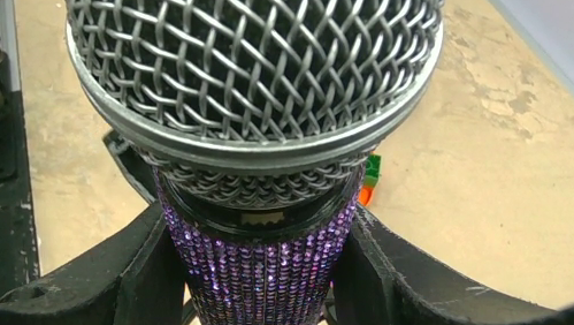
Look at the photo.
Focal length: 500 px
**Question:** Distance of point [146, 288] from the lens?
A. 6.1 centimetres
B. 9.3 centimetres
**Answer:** B

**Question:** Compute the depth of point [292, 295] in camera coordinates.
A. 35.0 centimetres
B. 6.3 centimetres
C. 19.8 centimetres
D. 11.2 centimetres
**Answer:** D

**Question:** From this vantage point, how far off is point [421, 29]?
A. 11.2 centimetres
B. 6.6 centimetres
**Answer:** B

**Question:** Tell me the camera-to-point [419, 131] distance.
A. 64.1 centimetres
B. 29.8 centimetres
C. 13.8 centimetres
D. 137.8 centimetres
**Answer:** A

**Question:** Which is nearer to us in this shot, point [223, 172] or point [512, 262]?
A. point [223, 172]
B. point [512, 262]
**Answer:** A

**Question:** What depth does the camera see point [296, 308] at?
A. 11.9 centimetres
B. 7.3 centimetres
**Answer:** A

